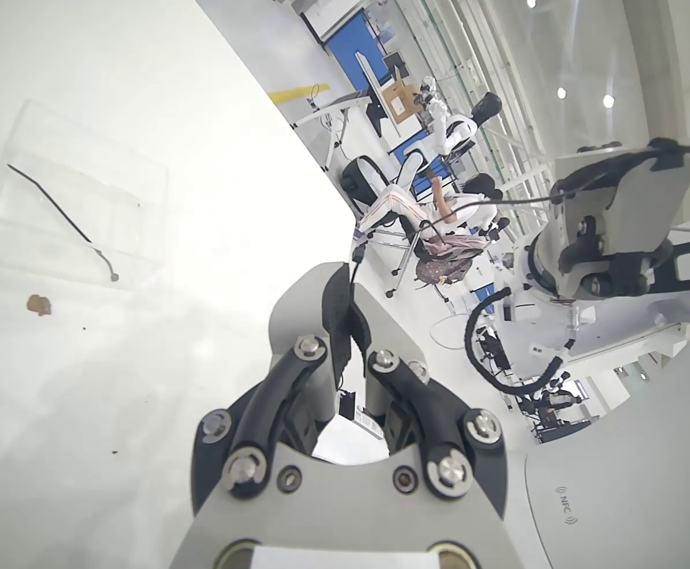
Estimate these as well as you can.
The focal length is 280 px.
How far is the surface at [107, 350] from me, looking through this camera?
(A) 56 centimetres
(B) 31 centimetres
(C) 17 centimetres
C
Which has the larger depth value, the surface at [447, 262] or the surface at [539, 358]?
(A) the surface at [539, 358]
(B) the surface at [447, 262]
B
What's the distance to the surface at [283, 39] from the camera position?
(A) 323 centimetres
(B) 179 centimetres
A
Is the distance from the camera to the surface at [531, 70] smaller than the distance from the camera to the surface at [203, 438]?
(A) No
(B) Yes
A
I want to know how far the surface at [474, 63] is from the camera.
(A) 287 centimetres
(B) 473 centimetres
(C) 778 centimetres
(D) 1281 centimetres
B
